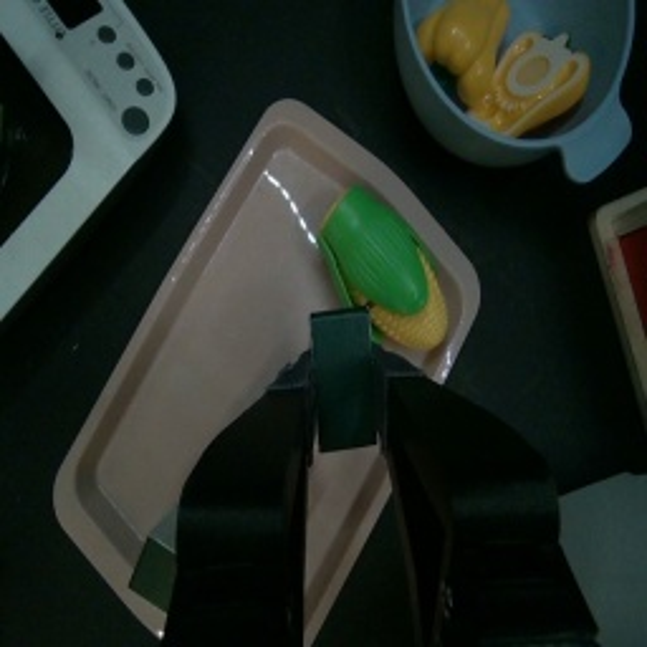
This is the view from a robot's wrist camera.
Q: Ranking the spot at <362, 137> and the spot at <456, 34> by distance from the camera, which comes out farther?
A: The spot at <362, 137>, by depth.
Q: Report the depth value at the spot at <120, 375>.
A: About 21.0 cm from the camera.
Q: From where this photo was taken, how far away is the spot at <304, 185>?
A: Somewhere near 23.0 cm.
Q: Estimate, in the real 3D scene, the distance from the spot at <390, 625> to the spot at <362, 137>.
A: Close to 20.8 cm.
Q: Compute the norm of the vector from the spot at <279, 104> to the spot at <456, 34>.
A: Looks like 9.8 cm.
